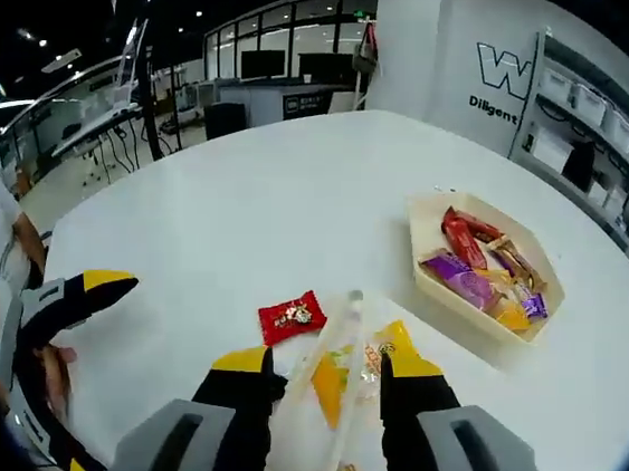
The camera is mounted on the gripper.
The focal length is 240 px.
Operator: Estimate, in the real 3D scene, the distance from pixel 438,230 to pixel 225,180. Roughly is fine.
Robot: roughly 12 inches
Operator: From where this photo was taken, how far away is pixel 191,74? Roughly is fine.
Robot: roughly 135 inches
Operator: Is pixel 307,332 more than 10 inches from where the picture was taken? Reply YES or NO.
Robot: NO
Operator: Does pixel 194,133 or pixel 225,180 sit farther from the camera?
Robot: pixel 194,133
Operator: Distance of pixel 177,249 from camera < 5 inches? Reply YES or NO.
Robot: NO
